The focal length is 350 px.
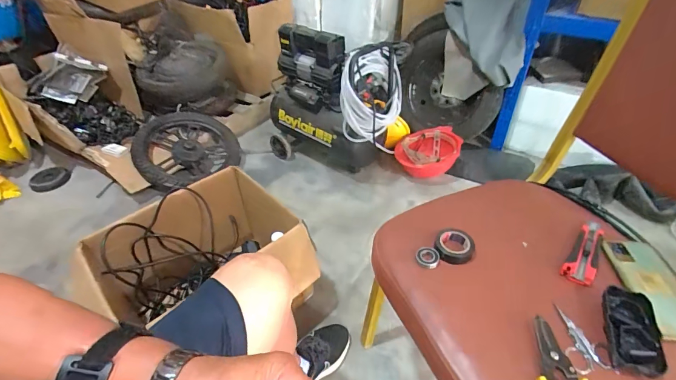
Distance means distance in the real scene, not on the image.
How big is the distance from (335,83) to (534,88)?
0.723 metres

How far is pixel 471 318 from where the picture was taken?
1.563ft

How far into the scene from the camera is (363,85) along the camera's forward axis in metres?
1.160

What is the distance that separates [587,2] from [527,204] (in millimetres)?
878

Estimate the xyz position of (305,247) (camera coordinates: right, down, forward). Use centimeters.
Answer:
(-7.6, 13.5, 82.6)

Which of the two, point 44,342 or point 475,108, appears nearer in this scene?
point 44,342

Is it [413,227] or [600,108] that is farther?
[600,108]

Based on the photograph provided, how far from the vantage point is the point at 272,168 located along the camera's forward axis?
1.455m

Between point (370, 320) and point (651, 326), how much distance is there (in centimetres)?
51.8

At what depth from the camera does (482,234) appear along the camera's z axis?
1.850 feet

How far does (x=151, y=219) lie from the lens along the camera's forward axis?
0.892m

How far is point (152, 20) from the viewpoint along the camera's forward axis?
4.920ft

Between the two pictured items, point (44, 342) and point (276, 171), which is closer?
point (44, 342)

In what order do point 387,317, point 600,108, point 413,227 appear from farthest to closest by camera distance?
point 387,317
point 600,108
point 413,227

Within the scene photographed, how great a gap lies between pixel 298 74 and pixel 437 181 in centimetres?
64.8

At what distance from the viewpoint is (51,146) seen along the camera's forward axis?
61.69 inches

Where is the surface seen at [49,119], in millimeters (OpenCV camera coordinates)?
(-1013, -248, 1282)

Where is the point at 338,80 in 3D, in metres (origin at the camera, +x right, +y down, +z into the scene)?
(0.003, -0.364, 1.198)

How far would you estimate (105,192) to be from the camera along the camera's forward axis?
4.371ft

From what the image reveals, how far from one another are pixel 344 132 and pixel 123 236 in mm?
702

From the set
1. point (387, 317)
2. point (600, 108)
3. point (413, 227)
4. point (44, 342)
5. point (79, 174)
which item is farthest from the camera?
point (79, 174)

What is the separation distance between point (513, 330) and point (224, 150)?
126.9cm

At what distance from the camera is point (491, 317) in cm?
47.3
